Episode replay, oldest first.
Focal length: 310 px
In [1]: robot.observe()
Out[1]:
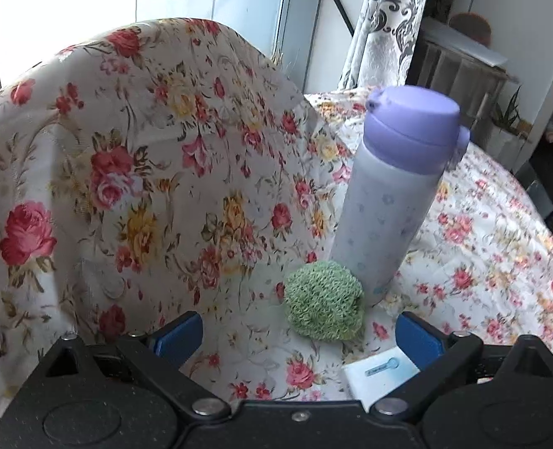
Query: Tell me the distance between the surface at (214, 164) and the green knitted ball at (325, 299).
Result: 116 millimetres
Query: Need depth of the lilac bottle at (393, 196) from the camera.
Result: 179 millimetres
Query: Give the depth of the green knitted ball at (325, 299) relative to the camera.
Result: 207 millimetres
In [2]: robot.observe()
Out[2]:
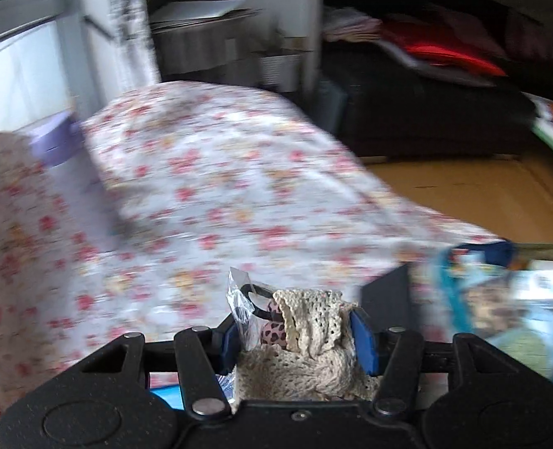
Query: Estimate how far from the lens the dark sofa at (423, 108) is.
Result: 937 millimetres
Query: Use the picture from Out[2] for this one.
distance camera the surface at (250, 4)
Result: 919 millimetres
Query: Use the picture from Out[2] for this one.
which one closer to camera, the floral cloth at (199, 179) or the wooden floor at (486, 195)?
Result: the floral cloth
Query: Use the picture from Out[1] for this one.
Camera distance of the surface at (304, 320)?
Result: 218 millimetres
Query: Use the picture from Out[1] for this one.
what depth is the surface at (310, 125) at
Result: 330 millimetres
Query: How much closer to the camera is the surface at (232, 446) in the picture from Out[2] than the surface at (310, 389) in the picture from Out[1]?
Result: 157 millimetres
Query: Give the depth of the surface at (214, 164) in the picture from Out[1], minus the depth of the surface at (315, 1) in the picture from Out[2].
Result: -744 millimetres
